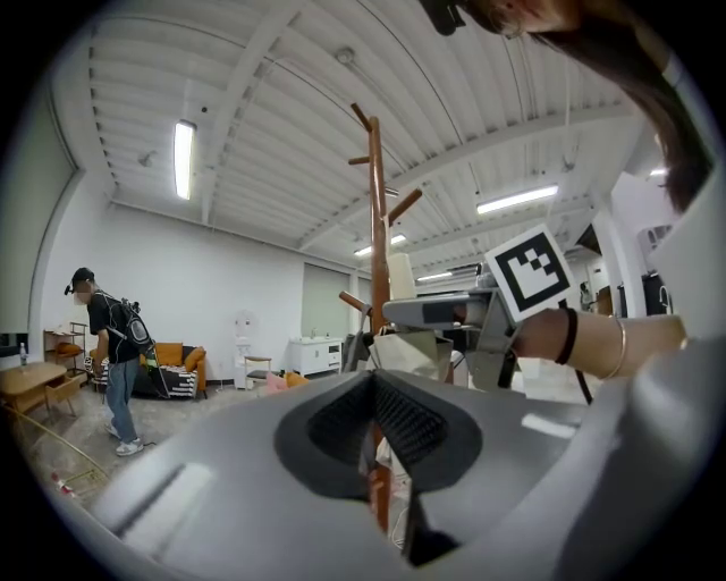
From the camera's viewpoint, the farther of the surface at (212, 336) and the surface at (332, 305) is the surface at (332, 305).
The camera's distance to the surface at (287, 345) is greater than its distance to the surface at (227, 347) by 0.74 metres.
The estimated depth of the surface at (311, 174) from the camera is 1.81 metres.
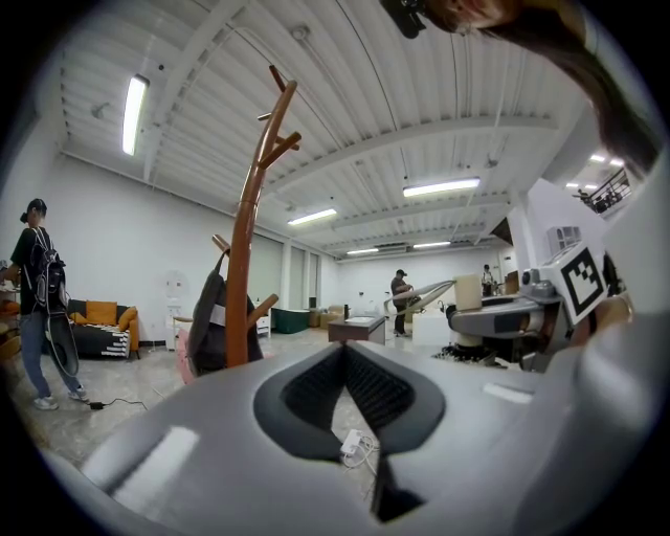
From the camera's viewpoint, the farther of the surface at (356, 241) and the surface at (220, 162) is the surface at (356, 241).
The camera's distance to the surface at (321, 268) is greater than its distance to the surface at (215, 258) by 2.18 metres.
The estimated depth of the surface at (354, 327) from the camera is 1.49 metres.
